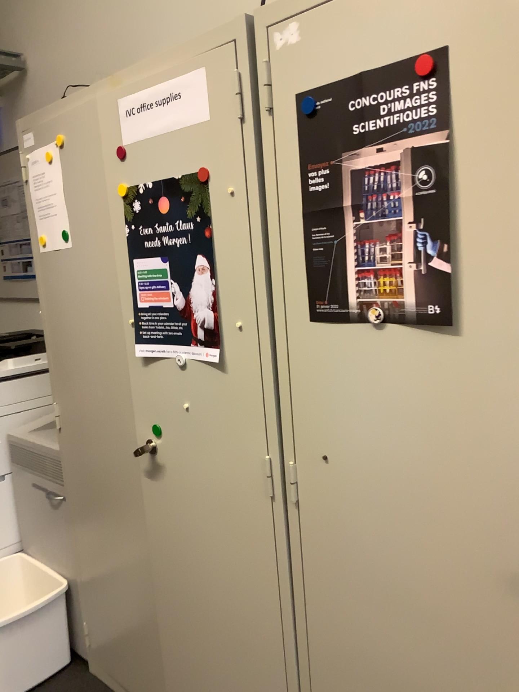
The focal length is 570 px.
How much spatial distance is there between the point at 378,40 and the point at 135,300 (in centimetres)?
82

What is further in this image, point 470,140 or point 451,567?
point 451,567

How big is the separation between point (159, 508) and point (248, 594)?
34cm

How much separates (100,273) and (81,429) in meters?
0.54

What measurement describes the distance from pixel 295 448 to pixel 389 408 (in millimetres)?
262

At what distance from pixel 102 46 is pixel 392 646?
7.46 ft

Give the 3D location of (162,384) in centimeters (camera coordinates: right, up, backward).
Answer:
(-24, -12, -146)

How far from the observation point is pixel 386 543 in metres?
1.08

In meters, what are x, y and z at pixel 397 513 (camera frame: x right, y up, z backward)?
(0.25, -0.32, -1.05)

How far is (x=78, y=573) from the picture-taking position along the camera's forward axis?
201 centimetres

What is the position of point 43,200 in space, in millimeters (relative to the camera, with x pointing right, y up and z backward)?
(-655, 422, -1750)

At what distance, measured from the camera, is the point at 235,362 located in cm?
128

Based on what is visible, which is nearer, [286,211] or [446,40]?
[446,40]

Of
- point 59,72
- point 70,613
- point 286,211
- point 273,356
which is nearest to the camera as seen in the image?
point 286,211

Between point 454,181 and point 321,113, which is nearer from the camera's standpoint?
point 454,181

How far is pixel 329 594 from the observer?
1.20 m

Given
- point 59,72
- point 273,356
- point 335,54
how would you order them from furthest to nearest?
point 59,72, point 273,356, point 335,54

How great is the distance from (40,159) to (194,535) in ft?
3.85

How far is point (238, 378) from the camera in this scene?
1280 mm

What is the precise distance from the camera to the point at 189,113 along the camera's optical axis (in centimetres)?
124

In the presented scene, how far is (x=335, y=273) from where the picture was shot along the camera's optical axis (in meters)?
1.06

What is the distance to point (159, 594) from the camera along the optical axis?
5.35ft

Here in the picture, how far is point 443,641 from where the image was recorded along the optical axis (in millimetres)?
1030
